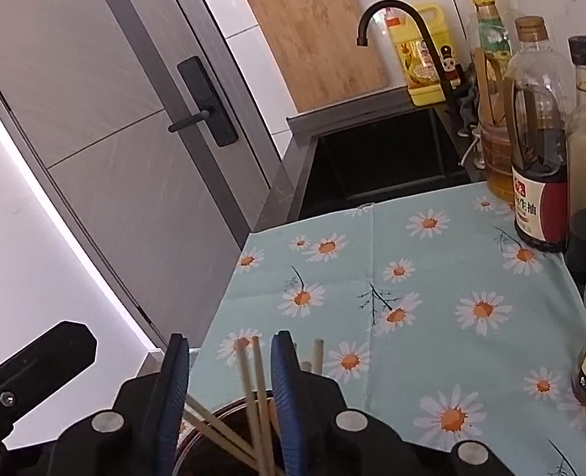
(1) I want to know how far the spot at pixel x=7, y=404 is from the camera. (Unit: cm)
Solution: around 10.5 centimeters
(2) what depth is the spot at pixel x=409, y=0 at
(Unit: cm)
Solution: around 85.2 centimeters
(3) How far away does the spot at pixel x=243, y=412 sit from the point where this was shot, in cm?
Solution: around 21.2 centimeters
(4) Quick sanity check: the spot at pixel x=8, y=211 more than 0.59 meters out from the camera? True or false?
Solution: true
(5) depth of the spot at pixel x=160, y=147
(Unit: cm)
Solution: around 122.7 centimeters
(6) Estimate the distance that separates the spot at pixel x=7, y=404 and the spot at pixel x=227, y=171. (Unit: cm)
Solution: around 117.4 centimeters
